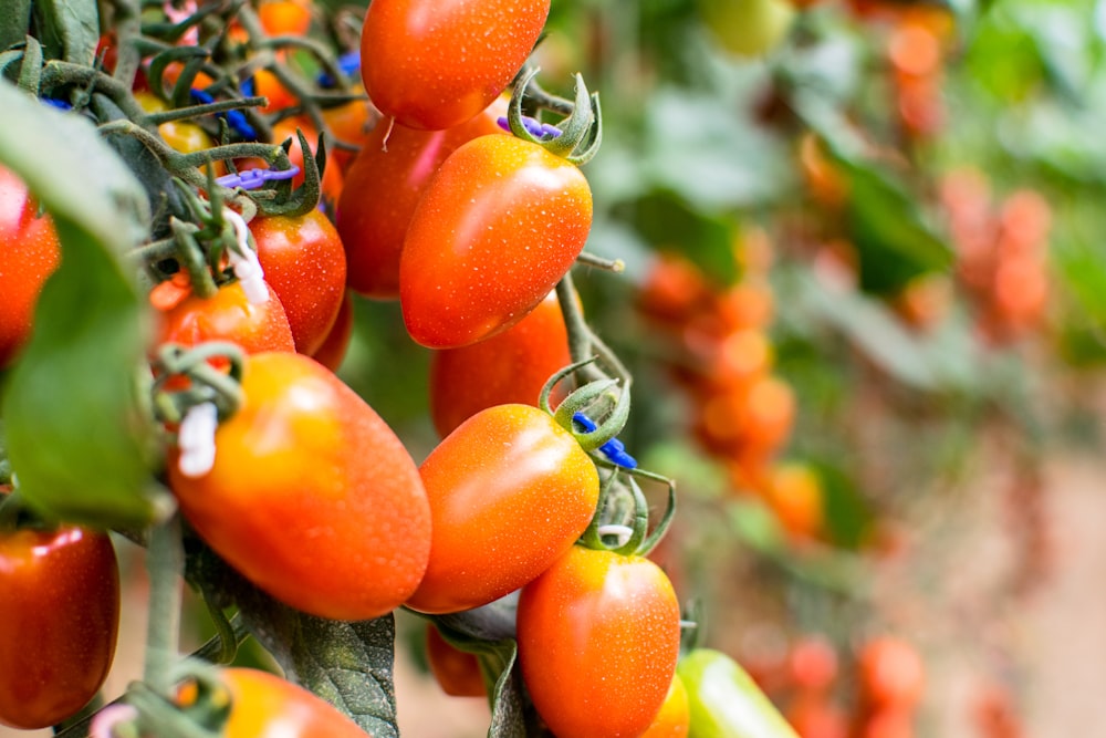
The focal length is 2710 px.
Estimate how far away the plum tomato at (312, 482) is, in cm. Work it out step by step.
Endpoints: (161, 358), (405, 602)
Actual size ≈ 5.2 cm
Size in pixels = sqrt((405 - 161)^2 + (602 - 358)^2) = 345 px
Distance = focal length * actual size / size in pixels = 2710 * 5.2 / 345 = 40.8 cm
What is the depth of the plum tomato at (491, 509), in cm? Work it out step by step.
Endpoints: (503, 404), (503, 597)
Actual size ≈ 3.1 cm
Size in pixels = 597 - 404 = 193 px
Distance = focal length * actual size / size in pixels = 2710 * 3.1 / 193 = 43.5 cm
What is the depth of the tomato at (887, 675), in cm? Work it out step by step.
Endpoints: (887, 636), (887, 704)
Actual size ≈ 2.8 cm
Size in pixels = 704 - 636 = 68 px
Distance = focal length * actual size / size in pixels = 2710 * 2.8 / 68 = 111.6 cm
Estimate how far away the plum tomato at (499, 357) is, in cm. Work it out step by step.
Endpoints: (430, 407), (567, 337)
Actual size ≈ 2.7 cm
Size in pixels = sqrt((567 - 430)^2 + (407 - 337)^2) = 154 px
Distance = focal length * actual size / size in pixels = 2710 * 2.7 / 154 = 47.5 cm
